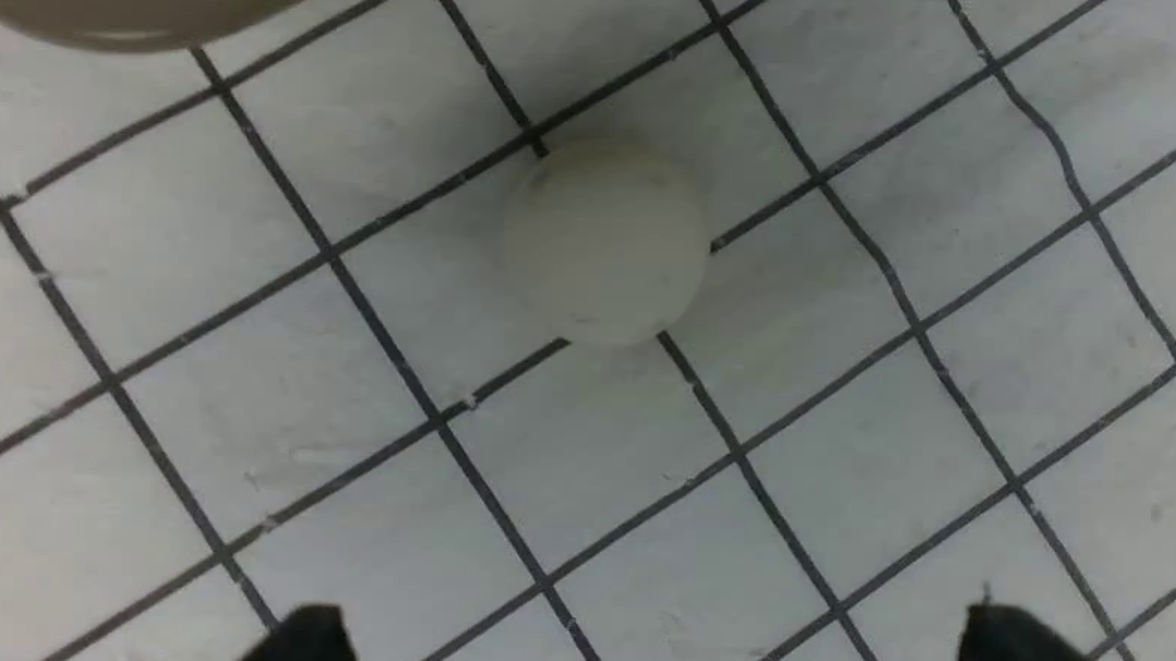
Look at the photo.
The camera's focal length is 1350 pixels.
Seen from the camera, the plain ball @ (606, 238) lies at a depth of 0.258 m.
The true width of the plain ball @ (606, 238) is 0.040 m.
